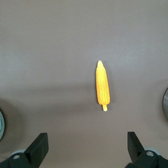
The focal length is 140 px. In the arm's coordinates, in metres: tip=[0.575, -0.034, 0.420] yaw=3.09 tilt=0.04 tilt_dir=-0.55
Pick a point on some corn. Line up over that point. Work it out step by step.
Corn: at (102, 86)
Spot straight below the gripper: (96, 89)
Error right in the image ≈ 0.024 m
Error up in the image ≈ 0.015 m
Image right, in the arm's axes = (cos(yaw), sin(yaw)) = (cos(3.09), sin(3.09)) = (-0.999, 0.052)
Image up, in the arm's axes = (-sin(yaw), cos(yaw)) = (-0.052, -0.999)
Move = error right × image right + error up × image up = 0.024 × (-0.999, 0.052) + 0.015 × (-0.052, -0.999) = (-0.025, -0.014) m
Goal = tip + move = (0.575, -0.034) + (-0.025, -0.014) = (0.550, -0.048) m
Length of the move = √((-0.025)² + (-0.014)²) = 0.029 m
Lined up to begin with (within 0.02 m)? 0.029 ≥ 0.02, so no
